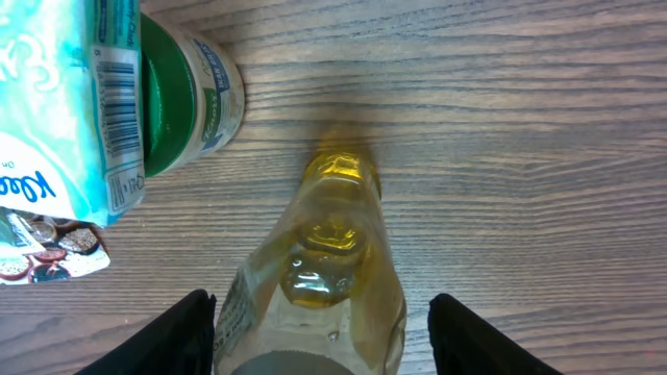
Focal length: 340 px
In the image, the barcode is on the left.
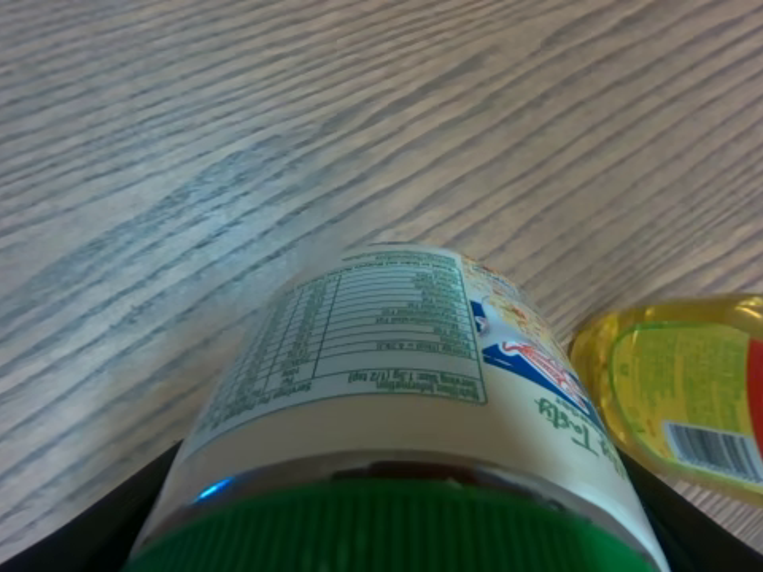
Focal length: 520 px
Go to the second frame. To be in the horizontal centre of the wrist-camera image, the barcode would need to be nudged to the left.
